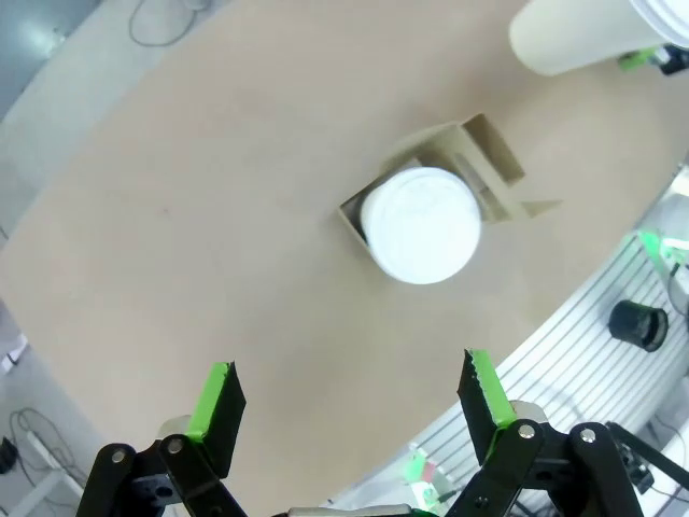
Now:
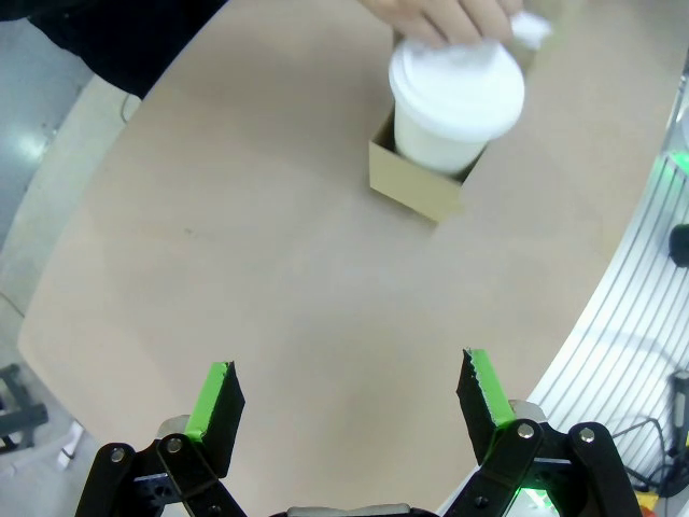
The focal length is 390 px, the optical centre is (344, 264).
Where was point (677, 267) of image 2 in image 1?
[612, 337]
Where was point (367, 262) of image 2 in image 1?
[320, 276]
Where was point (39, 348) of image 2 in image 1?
[13, 279]
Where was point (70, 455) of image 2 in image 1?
[14, 360]
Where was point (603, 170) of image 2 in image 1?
[560, 245]
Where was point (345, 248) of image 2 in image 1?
[303, 259]
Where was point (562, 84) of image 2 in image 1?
[549, 155]
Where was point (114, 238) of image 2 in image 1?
[100, 197]
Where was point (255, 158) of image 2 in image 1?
[243, 157]
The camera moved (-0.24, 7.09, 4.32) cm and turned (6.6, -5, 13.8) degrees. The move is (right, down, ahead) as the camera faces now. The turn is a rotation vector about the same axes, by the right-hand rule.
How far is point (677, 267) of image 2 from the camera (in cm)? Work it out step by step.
Same point in image 1: (612, 337)
Lens distortion: too large to triangulate
Depth ≈ 53.2 cm
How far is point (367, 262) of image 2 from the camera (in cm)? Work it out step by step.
Same point in image 1: (320, 276)
Lens distortion: small
With the camera's turn undone = (320, 276) rotated by (-6.6, 5, -13.8) degrees = (363, 322)
Parallax in y = 322 - 262 = 60 px
Pixels from centre = 322 - 264 = 58 px
Depth = (focal length · move down - pixels from centre · move ahead) / parallax = (390 · 7.09 - 58 · 4.32) / 60 = (2765.1 - 250.56) / 60 = 2514.54 / 60 = 41.9 cm
